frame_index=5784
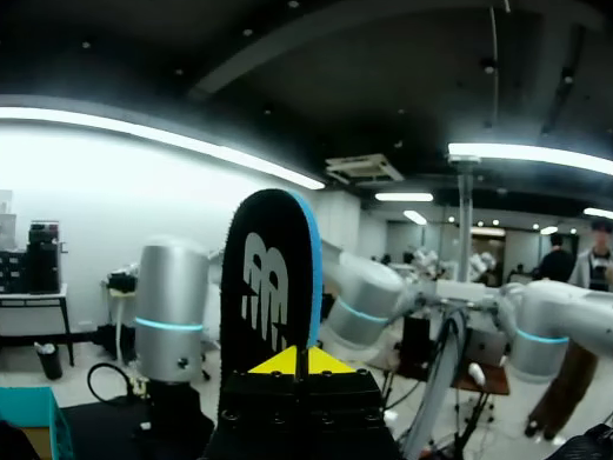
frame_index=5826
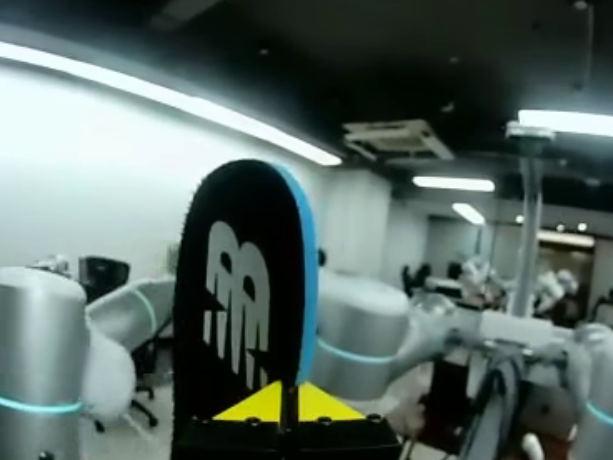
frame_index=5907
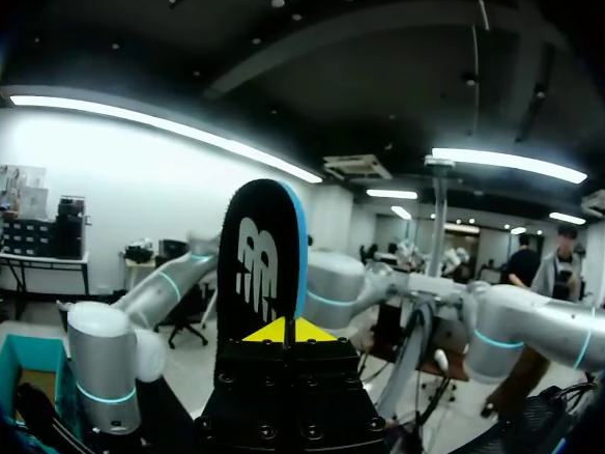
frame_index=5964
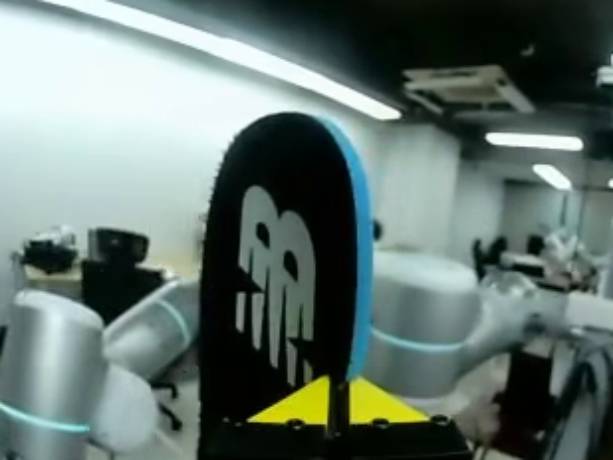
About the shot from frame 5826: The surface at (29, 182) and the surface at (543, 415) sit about 12 feet from each other.
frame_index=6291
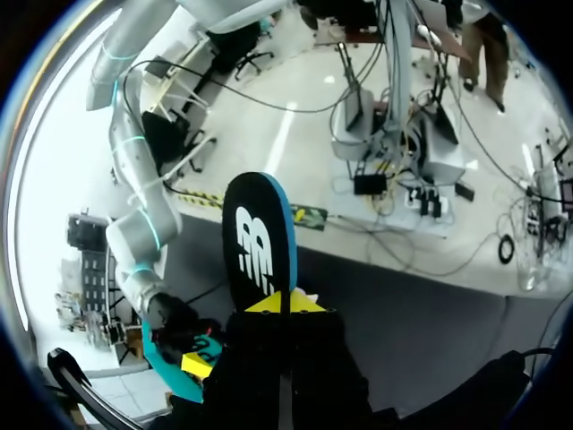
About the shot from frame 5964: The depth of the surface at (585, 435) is 2 feet.
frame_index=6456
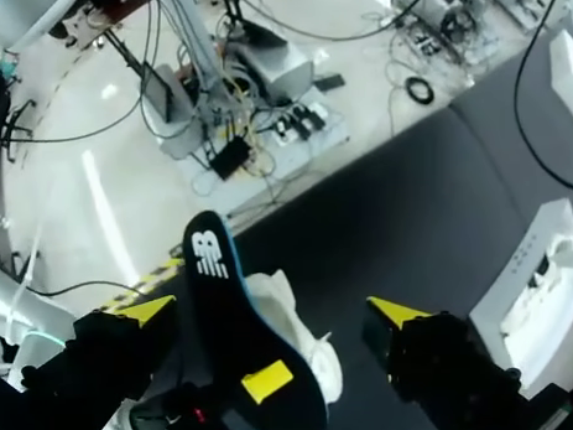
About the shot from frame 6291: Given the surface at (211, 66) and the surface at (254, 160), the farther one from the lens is the surface at (211, 66).
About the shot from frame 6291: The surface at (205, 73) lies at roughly 8 feet from the camera.
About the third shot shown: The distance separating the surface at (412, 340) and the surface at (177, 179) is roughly 11 feet.
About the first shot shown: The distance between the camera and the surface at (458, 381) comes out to 3 feet.
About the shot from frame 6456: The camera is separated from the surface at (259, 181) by 4 feet.
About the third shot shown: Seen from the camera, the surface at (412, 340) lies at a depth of 2 feet.
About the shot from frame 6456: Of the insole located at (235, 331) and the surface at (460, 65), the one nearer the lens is the insole located at (235, 331).
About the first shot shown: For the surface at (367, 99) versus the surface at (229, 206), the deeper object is the surface at (229, 206).
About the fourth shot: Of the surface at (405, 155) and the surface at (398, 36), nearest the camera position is the surface at (398, 36).
